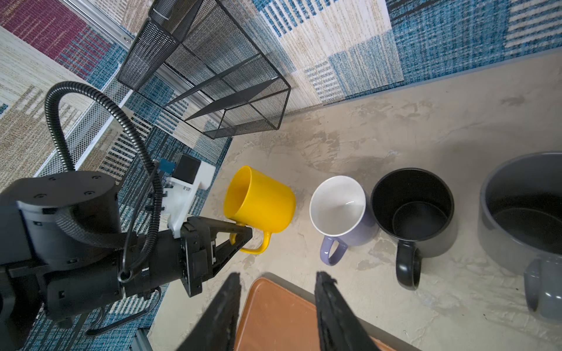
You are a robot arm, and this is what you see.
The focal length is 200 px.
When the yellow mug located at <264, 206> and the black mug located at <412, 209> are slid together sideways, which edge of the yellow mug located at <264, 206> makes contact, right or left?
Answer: Right
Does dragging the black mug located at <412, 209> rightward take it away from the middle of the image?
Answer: Yes
